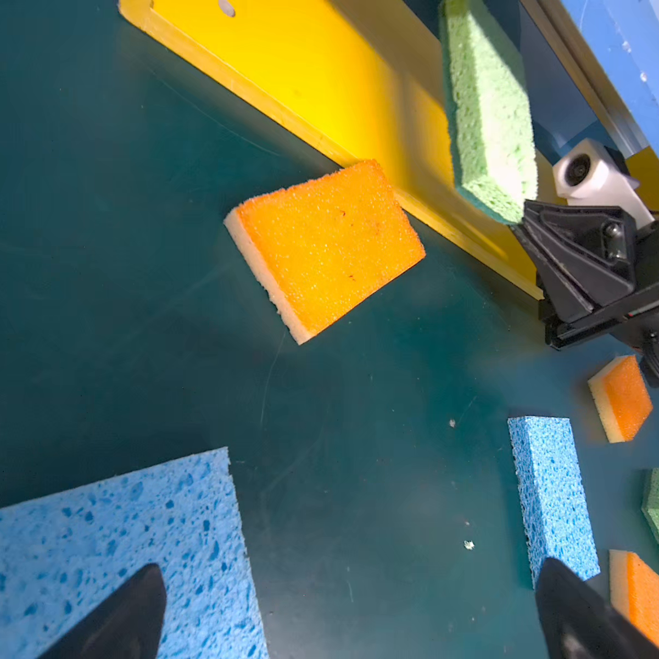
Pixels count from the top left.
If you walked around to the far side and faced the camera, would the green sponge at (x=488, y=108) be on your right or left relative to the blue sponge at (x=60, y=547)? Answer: left
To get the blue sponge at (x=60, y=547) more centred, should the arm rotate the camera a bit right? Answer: no
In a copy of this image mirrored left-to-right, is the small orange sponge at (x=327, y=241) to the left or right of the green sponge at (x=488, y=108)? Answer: right
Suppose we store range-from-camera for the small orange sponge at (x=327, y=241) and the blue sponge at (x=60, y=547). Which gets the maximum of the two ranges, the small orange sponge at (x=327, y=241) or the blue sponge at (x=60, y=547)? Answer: the small orange sponge
